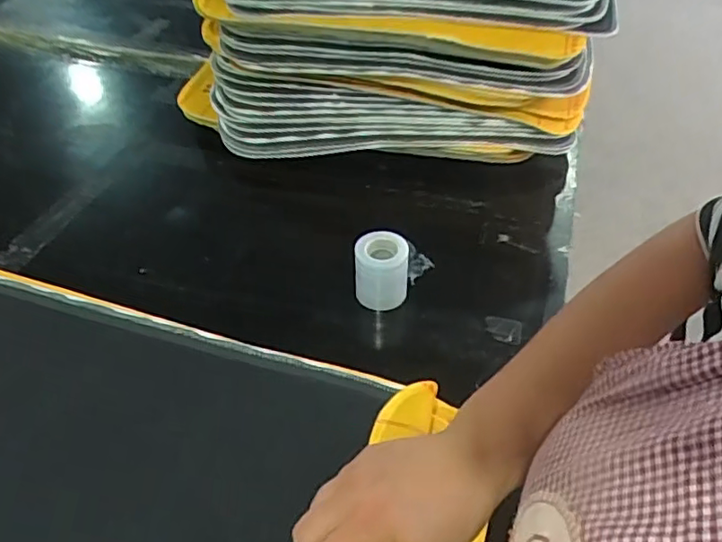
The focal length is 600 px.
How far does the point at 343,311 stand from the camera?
0.653 meters

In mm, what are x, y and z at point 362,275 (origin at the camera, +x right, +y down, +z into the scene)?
(2, 5, 631)

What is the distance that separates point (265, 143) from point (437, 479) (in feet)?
1.965

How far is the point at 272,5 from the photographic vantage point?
2.738 feet

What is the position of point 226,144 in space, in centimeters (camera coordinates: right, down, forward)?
(-18.8, -17.7, 85.3)

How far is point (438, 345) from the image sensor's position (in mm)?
622

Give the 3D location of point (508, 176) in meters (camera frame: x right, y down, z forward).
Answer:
(0.212, -0.135, 0.853)

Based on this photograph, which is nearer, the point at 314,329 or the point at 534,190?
the point at 314,329

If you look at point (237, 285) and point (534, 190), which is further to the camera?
point (534, 190)

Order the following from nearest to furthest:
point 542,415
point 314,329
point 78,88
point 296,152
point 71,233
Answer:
1. point 542,415
2. point 314,329
3. point 71,233
4. point 296,152
5. point 78,88

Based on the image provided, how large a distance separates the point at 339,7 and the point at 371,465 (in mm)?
635

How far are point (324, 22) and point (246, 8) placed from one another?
0.122 m

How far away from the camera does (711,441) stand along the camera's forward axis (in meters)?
0.198

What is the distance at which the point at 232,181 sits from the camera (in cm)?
83.8

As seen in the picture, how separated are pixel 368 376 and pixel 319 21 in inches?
20.38

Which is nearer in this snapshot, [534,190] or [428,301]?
[428,301]

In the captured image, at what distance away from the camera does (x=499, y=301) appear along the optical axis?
2.153ft

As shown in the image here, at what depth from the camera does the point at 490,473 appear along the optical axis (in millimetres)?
361

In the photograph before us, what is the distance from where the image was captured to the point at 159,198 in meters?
0.807

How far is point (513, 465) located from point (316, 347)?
316 millimetres

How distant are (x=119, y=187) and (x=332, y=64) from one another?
0.341 m

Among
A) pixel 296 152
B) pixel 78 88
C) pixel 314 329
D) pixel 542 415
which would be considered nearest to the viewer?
pixel 542 415

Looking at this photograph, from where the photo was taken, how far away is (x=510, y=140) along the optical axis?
82.0 cm
